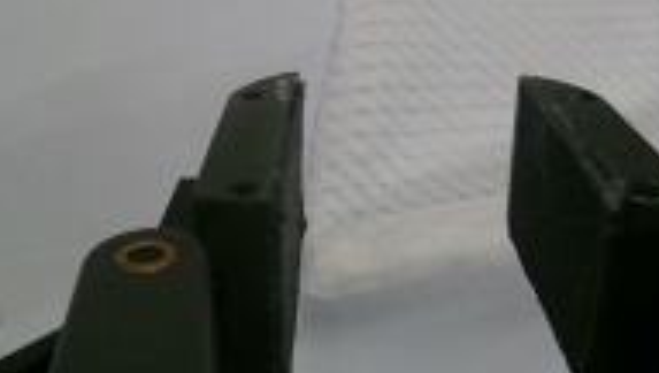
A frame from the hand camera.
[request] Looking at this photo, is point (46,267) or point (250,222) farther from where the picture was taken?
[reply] Between point (250,222) and point (46,267), the one that lies farther from the camera is point (46,267).
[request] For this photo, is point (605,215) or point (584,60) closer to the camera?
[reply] Between point (605,215) and point (584,60), the one that comes first in depth is point (605,215).
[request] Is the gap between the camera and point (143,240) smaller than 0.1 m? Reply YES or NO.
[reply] YES.
